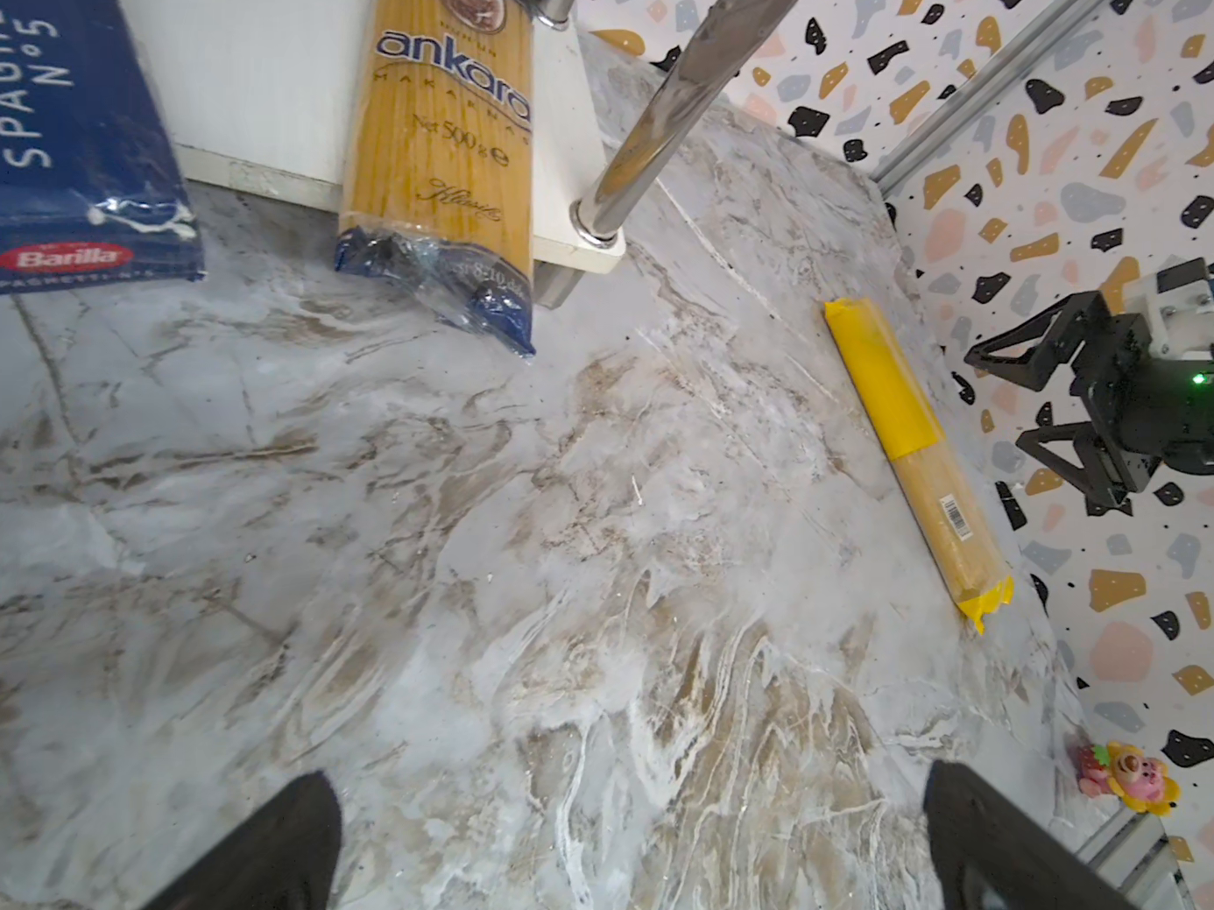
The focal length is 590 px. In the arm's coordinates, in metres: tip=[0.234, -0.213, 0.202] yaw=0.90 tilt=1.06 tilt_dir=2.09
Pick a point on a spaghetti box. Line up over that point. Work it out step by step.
Spaghetti box: at (18, 172)
Spot straight below the gripper: (364, 810)
Offset right in the image ≈ -0.137 m
Offset up in the image ≈ 0.144 m
Image right, in the arm's axes = (cos(yaw), sin(yaw)) = (cos(0.90), sin(0.90)) = (0.622, 0.783)
Image up, in the arm's axes = (-sin(yaw), cos(yaw)) = (-0.783, 0.622)
Move = offset right × image right + offset up × image up = -0.137 × (0.622, 0.783) + 0.144 × (-0.783, 0.622) = (-0.198, -0.018) m
New position = tip + move = (0.234, -0.213) + (-0.198, -0.018) = (0.036, -0.231) m
Length of the move = √((-0.198)² + (-0.018)²) = 0.199 m
Already lined up (within 0.02 m)? 0.199 ≥ 0.02, so no
